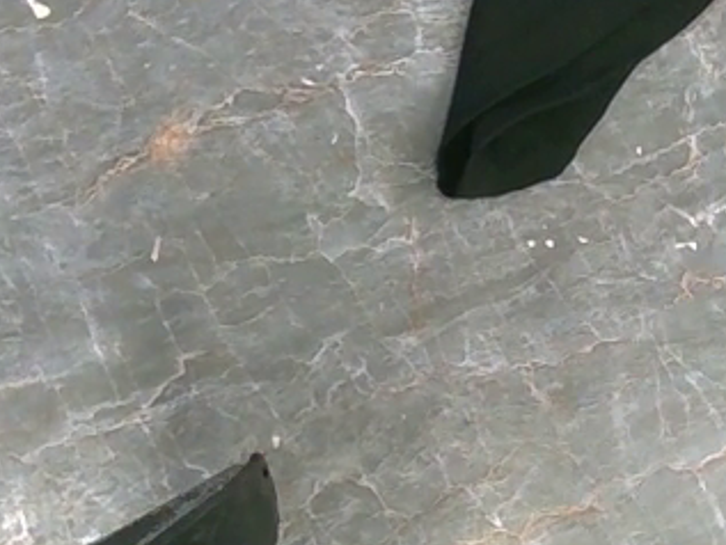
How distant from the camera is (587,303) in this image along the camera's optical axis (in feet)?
1.189

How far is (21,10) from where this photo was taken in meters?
0.350

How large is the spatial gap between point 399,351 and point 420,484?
0.046m

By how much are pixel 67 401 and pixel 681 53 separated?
26.2cm

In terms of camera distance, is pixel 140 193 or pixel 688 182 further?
pixel 688 182

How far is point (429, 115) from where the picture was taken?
1.206 feet

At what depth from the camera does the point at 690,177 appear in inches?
15.03

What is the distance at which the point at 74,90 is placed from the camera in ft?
1.139

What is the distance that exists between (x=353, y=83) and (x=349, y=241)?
0.057 metres

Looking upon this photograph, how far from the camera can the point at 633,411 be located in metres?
0.356

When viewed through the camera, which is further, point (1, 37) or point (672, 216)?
point (672, 216)

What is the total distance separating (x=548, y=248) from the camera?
36.4 cm

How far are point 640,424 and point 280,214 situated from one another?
0.149 m

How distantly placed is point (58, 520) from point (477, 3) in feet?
0.739

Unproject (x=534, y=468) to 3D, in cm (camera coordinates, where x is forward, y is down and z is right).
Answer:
(34.5, 6.9, 6.1)

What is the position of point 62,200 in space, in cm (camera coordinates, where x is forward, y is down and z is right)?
(33.9, -2.2, -9.1)

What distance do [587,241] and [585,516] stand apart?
0.336ft

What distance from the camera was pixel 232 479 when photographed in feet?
0.457

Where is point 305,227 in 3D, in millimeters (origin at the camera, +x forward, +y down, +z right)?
(350, -15, -17)

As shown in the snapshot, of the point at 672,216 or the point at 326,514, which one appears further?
the point at 672,216

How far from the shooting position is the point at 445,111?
0.369 meters
